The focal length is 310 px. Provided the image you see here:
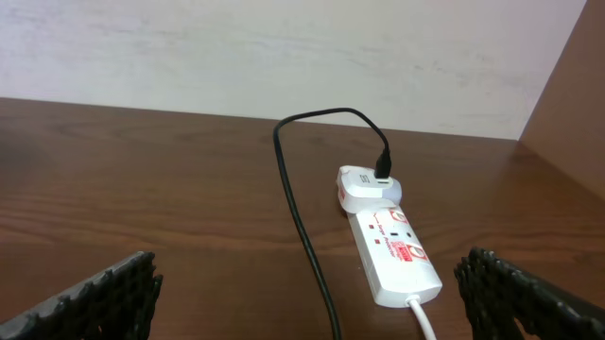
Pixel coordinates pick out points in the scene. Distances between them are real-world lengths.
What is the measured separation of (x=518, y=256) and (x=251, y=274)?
304 millimetres

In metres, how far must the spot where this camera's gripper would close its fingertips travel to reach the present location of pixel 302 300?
0.195

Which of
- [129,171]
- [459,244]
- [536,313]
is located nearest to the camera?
[536,313]

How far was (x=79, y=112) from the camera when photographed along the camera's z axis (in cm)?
55.0

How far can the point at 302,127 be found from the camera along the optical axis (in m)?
0.585

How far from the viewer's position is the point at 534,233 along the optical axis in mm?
389

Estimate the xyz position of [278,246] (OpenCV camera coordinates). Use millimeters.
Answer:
(-22, 83, 323)

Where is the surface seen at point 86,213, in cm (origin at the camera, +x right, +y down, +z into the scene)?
(-23.6, 5.1, 33.7)

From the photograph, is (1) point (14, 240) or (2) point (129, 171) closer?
(1) point (14, 240)

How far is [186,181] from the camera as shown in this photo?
40.4 centimetres

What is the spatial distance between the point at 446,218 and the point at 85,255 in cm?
40.9

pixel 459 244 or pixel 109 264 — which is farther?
pixel 459 244

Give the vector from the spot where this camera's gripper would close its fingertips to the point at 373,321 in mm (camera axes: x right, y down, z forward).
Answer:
(64, 96, 166)

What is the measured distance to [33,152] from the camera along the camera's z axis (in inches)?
16.82

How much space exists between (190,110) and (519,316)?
0.612 m

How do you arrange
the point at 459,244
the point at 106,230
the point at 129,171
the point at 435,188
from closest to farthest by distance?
1. the point at 106,230
2. the point at 459,244
3. the point at 129,171
4. the point at 435,188

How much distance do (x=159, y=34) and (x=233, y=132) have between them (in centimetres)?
20.8

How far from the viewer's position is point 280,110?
2.011 feet

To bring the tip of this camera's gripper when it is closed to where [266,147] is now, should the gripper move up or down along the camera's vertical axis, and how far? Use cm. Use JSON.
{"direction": "up", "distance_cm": 6.9}

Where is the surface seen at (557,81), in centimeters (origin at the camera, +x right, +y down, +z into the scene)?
(50.6, -17.1, 59.7)

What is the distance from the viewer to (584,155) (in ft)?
1.776

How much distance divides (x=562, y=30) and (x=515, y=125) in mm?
192

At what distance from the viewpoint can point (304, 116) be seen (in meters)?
0.612

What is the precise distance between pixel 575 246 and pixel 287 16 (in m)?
0.530

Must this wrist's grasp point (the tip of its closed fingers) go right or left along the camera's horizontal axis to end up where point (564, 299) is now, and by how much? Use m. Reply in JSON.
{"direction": "right", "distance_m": 0.052}

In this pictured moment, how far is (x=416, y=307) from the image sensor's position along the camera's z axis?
0.266m

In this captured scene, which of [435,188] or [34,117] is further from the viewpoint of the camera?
[34,117]
